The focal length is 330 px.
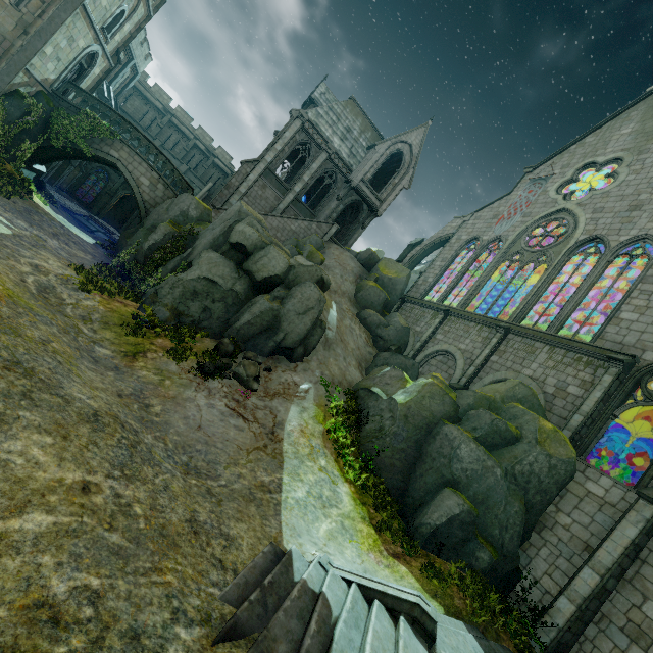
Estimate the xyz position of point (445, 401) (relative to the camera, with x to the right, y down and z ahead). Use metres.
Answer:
(5.32, 3.36, 14.62)

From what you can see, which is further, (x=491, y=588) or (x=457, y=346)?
(x=457, y=346)

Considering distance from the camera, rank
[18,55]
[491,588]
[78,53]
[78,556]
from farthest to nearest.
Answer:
[78,53] > [18,55] > [491,588] > [78,556]

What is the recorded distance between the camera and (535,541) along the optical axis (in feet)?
39.2

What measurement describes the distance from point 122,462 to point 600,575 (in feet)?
45.6

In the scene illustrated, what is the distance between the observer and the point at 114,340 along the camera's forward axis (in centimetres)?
1170

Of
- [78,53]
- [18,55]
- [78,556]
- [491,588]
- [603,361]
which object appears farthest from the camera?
[78,53]

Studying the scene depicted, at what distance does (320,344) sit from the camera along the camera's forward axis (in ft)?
56.4

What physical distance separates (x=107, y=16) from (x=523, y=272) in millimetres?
35175

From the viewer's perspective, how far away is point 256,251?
16844 mm

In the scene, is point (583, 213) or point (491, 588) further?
point (583, 213)

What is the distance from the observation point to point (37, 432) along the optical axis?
17.7 ft

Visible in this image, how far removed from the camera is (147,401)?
9594 mm

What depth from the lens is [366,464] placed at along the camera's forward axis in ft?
43.4

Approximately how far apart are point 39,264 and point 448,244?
27.7m

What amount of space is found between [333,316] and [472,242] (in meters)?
15.1

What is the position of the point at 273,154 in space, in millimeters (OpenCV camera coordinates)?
(-4423, -14472, 27484)

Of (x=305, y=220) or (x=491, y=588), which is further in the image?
(x=305, y=220)

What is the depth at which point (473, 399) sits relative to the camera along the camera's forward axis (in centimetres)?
1447

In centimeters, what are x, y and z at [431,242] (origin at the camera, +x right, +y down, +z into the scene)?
(986, -794, 3078)

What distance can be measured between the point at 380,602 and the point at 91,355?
33.9 feet

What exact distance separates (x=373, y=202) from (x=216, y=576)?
31.2 metres

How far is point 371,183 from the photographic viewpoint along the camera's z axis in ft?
118
